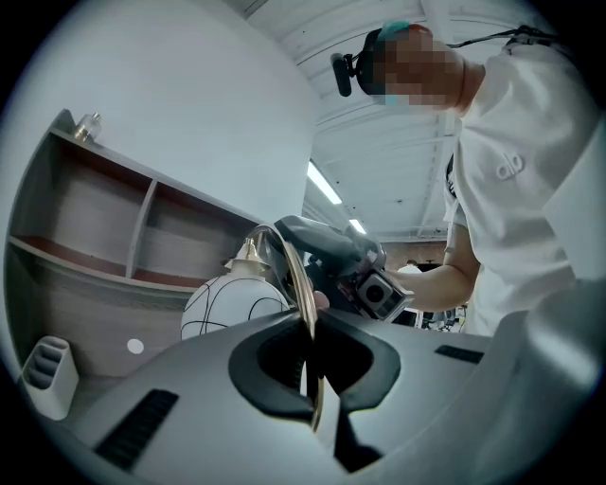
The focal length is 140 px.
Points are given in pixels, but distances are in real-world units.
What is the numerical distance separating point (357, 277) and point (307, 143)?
1.071 meters

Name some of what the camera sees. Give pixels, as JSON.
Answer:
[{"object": "globe", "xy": [222, 309]}]

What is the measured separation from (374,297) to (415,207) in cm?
368.1

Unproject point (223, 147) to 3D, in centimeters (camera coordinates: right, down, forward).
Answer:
(-30.9, -35.8, 44.3)

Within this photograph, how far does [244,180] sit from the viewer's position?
529 mm

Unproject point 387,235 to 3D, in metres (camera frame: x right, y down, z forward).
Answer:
(2.755, -0.193, 4.389)

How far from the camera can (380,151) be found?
5.505ft

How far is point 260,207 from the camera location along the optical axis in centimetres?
59.8

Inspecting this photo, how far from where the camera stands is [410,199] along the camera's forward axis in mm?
2529

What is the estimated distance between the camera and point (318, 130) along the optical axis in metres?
1.546

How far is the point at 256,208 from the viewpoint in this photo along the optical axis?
1.891 feet

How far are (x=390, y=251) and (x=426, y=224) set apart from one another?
4.806 feet

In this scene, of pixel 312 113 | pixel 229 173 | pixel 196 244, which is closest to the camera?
pixel 196 244

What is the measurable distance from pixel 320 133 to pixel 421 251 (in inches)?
179.57

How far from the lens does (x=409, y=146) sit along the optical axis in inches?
57.63

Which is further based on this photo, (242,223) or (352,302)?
(242,223)

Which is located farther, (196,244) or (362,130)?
(362,130)

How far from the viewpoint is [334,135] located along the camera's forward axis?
5.248 feet
